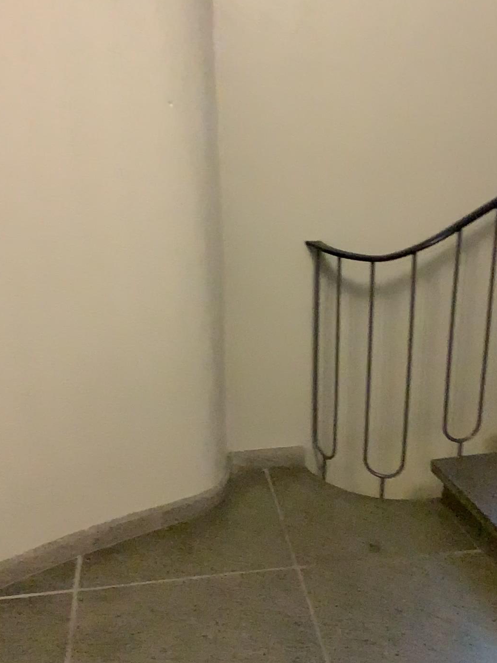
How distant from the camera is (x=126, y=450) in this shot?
8.23ft

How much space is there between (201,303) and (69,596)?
982 mm

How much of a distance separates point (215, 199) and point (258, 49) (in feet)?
1.72

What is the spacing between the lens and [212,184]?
2.64 meters

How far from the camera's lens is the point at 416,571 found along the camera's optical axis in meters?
2.36

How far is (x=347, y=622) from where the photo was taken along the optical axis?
7.03 feet

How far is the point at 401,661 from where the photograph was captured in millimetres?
2003

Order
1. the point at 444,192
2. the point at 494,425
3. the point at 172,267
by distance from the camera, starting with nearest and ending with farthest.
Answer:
1. the point at 172,267
2. the point at 444,192
3. the point at 494,425

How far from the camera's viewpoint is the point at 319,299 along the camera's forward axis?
2844 mm

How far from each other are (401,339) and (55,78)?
1.60 m

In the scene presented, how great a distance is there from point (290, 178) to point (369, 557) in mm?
1324

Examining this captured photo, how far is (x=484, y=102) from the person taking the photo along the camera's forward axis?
8.88 feet

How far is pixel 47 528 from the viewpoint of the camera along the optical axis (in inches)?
95.5

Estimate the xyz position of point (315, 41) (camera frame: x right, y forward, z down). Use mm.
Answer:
(229, 2554, -984)

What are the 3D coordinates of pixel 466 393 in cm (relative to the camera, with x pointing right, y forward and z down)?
(89, 307, 25)

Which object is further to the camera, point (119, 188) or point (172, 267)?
point (172, 267)

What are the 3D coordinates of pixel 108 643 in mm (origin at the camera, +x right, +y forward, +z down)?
(-378, 2075, 843)

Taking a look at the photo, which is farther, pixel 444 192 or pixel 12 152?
pixel 444 192

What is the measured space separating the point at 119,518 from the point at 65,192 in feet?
3.58

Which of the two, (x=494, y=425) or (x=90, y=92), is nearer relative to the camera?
(x=90, y=92)

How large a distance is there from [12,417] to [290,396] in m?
1.11

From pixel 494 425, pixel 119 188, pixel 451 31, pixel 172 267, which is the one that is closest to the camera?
pixel 119 188

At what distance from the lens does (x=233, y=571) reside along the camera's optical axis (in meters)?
2.37
